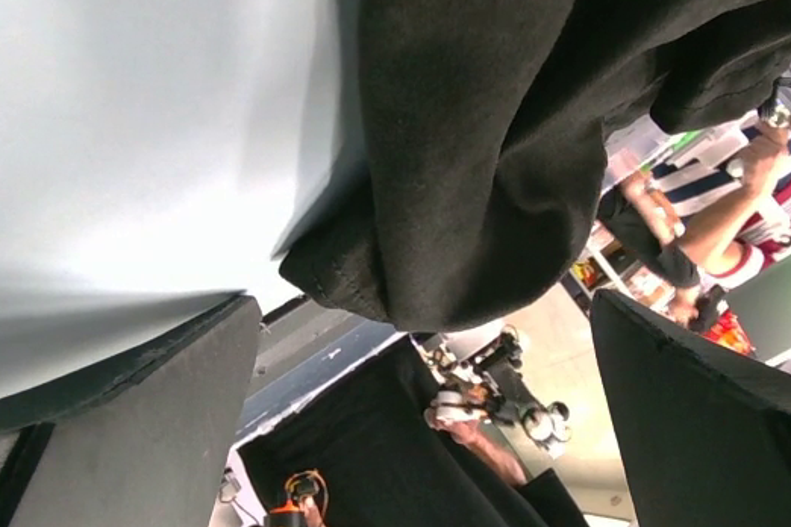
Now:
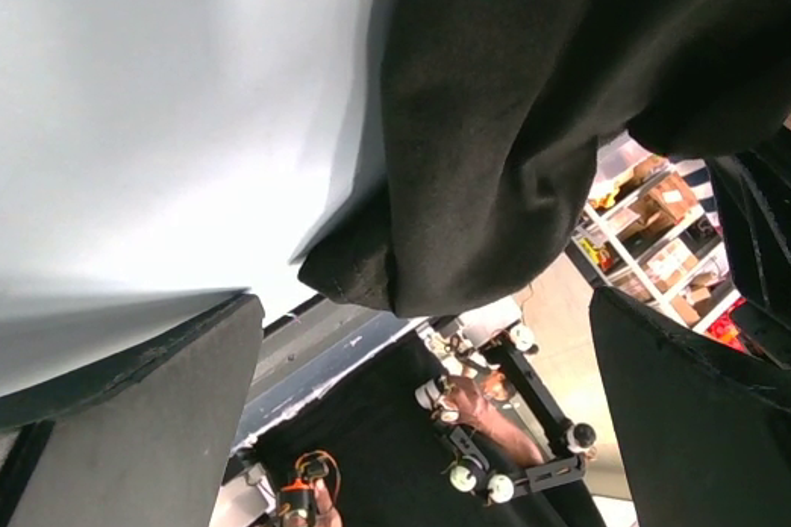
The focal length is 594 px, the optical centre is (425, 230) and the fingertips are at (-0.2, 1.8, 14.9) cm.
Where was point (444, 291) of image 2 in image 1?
[433, 300]
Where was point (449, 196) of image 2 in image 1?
[439, 191]
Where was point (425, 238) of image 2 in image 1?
[410, 239]
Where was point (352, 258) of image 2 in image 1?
[330, 252]
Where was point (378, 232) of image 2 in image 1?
[356, 224]
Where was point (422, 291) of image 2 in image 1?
[409, 298]
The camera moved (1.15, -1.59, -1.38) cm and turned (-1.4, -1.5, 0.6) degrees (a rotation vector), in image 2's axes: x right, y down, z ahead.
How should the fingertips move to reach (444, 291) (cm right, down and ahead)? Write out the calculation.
Same point in image 1: (433, 300)
Lens distortion: small
Without the rotation = (433, 300) rotated by (1.4, 1.5, -0.6) degrees = (449, 285)
Parallax in y = 285 - 291 = -6 px, too small to triangulate
Estimated depth ≈ 16.4 cm
Right of the camera = (x - centre x) · depth / focal length = (444 - 425) · 16.4 / 594 = 0.5 cm
Down from the camera = (y - centre y) · depth / focal length = (291 - 230) · 16.4 / 594 = 1.7 cm
From the fingertips = (right, down, depth) - fingertips = (0.5, 1.7, 16.4) - (-0.2, 1.8, 14.9) = (0.7, -0.1, 1.5) cm
If I closed now, would that point be between the fingertips? maybe
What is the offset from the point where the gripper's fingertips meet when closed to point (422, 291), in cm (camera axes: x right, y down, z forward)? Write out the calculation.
Same point in image 1: (409, 298)
Lens distortion: small
Without the rotation = (409, 298) rotated by (1.4, 1.5, -0.6) degrees = (425, 283)
Parallax in y = 283 - 291 = -8 px, too small to triangulate
Estimated depth ≈ 16.1 cm
Right of the camera = (x - centre x) · depth / focal length = (422 - 425) · 16.1 / 594 = -0.1 cm
Down from the camera = (y - centre y) · depth / focal length = (291 - 230) · 16.1 / 594 = 1.7 cm
From the fingertips = (right, down, depth) - fingertips = (-0.1, 1.7, 16.1) - (-0.2, 1.8, 14.9) = (0.1, -0.1, 1.2) cm
If I closed now, would that point be between the fingertips? maybe
